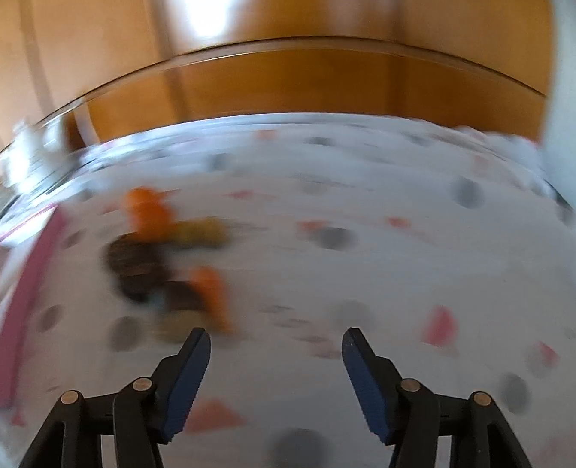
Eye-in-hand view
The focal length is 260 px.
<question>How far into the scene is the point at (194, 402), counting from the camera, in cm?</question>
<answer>12.1 cm from the camera.</answer>
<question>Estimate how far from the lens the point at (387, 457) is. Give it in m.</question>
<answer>About 0.092 m from the camera.</answer>
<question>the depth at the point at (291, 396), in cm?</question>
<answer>I'd estimate 12.5 cm.</answer>
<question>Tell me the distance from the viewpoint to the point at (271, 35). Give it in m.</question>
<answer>Maybe 0.337 m.</answer>
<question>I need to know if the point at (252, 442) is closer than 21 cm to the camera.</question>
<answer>Yes.</answer>
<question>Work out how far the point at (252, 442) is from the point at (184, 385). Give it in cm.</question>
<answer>Around 6.6 cm.</answer>
